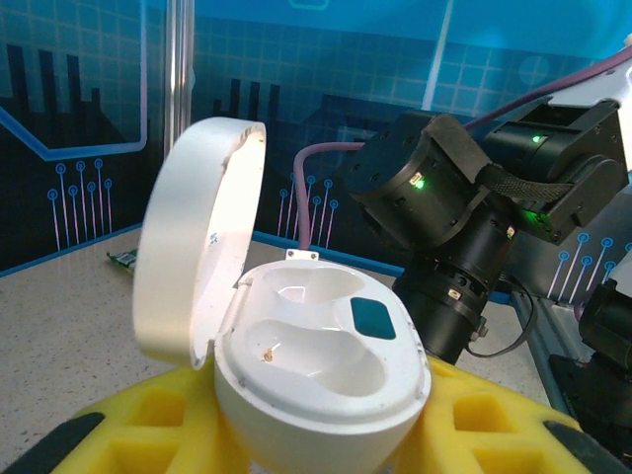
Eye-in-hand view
(1) Now find how far the point at (x=194, y=181) is from the point at (x=249, y=162).
a: 1.9 cm
b: 1.1 cm
c: 3.4 cm
Solution: c: 3.4 cm
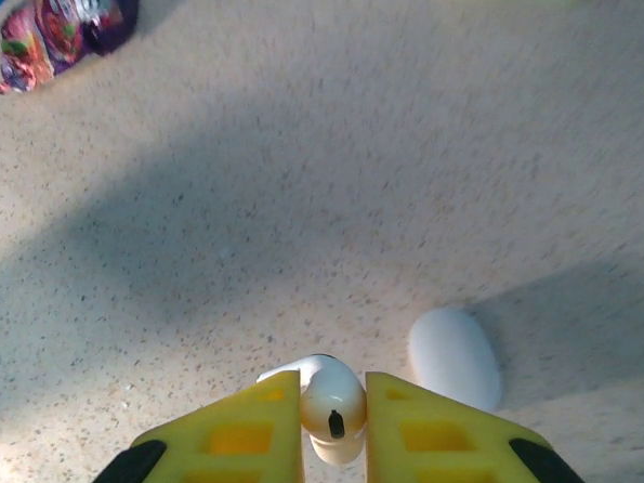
(2) Now find how far the point at (x=351, y=456) is from the point at (x=617, y=304).
a: 80.0 cm
b: 32.3 cm
c: 20.5 cm
d: 50.8 cm
Solution: c: 20.5 cm
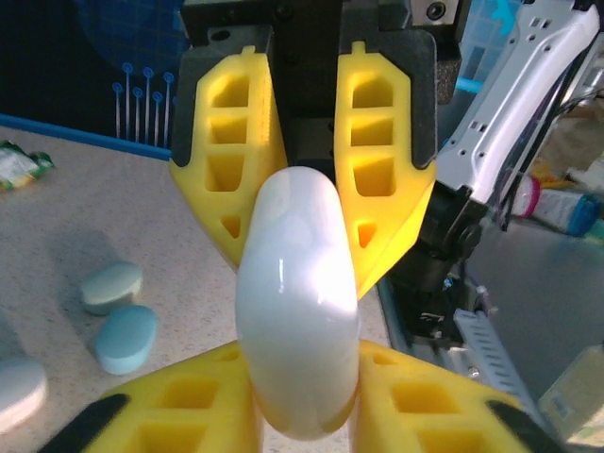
(3) Now find how far the point at (x=401, y=198) is from the point at (x=513, y=34).
a: 38.2 cm
b: 22.9 cm
c: 13.7 cm
Solution: a: 38.2 cm
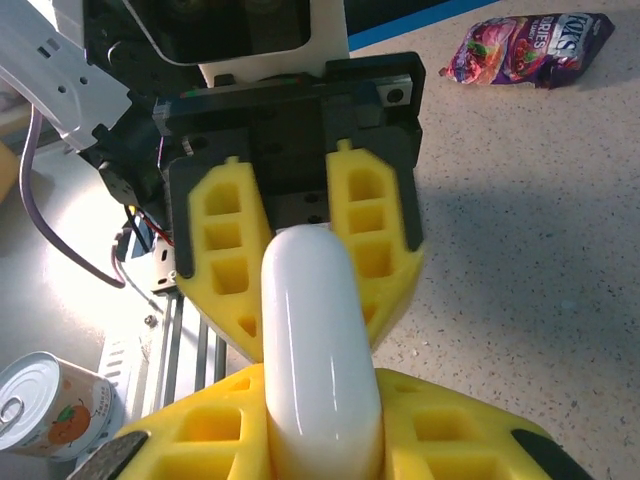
(4) Now find how far the point at (x=281, y=453) is from the point at (x=371, y=199).
a: 39.5 cm
b: 12.7 cm
c: 7.2 cm
d: 22.4 cm
Solution: c: 7.2 cm
